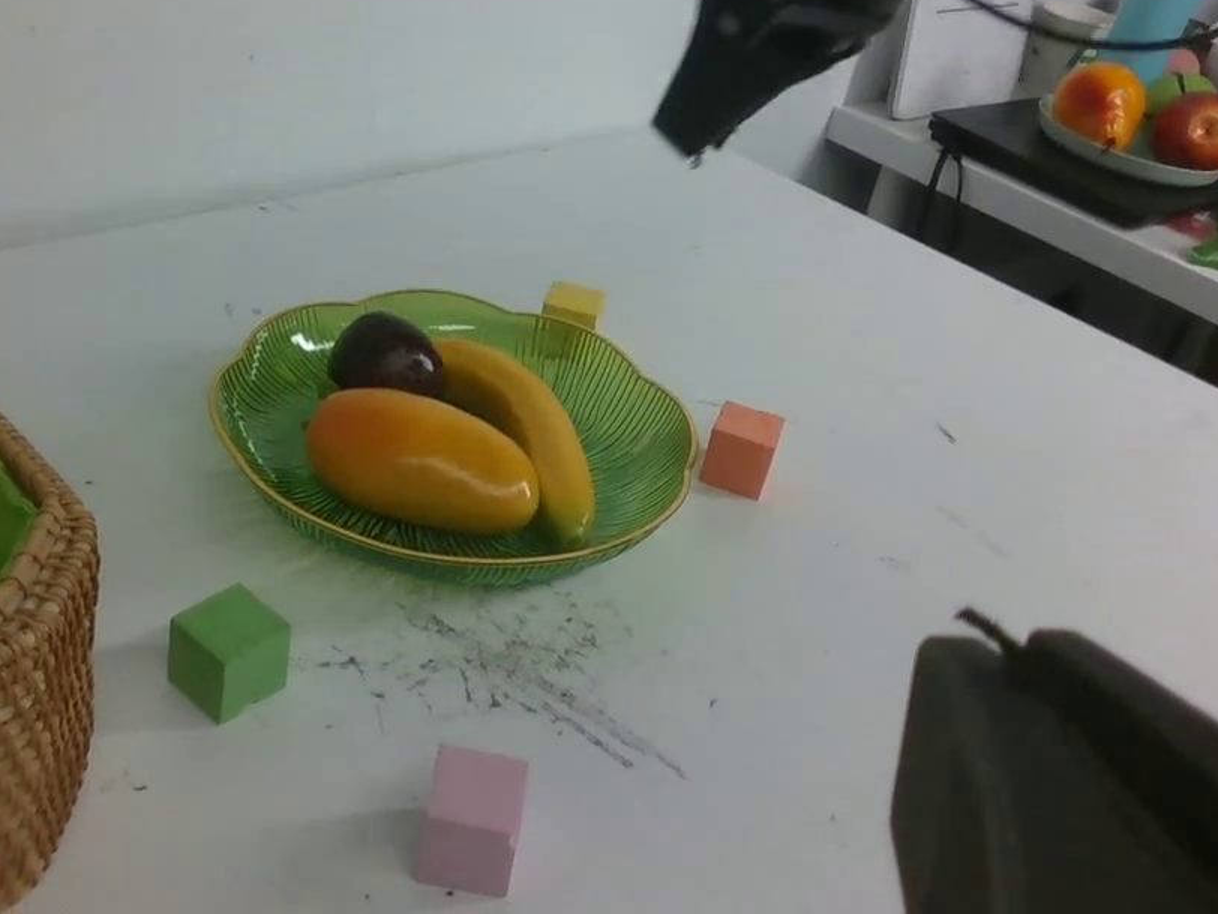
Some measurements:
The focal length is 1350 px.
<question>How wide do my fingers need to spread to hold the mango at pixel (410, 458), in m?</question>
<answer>Looks like 0.059 m.</answer>
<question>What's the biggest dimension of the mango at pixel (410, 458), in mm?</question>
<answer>around 115 mm</answer>
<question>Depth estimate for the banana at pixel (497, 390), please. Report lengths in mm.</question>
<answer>Looks like 698 mm.</answer>
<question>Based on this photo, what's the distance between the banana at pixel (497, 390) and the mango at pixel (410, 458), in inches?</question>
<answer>It's about 3.4 in.</answer>
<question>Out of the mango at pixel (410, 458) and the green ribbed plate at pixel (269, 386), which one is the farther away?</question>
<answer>Looks like the green ribbed plate.</answer>
